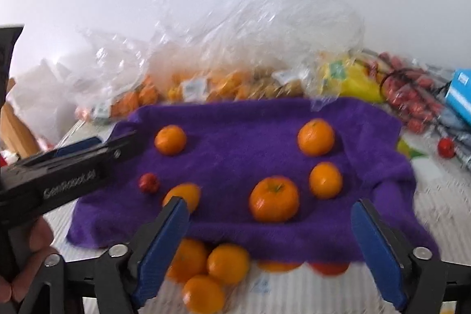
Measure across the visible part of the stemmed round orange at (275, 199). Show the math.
Real size ≈ 4.5 cm
Endpoints: (248, 199), (299, 199)
Apparent size = 299 − 248 = 51 px
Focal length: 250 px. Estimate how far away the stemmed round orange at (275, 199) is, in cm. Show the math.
Depth = focal length × real size / apparent size = 250 × 4.5 / 51 = 22.1 cm
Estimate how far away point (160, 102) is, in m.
0.455
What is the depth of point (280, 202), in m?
0.208
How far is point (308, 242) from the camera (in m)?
0.183
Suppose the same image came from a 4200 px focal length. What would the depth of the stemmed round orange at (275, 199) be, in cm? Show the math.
Depth = focal length × real size / apparent size = 4200 × 4.5 / 51 = 370.6 cm
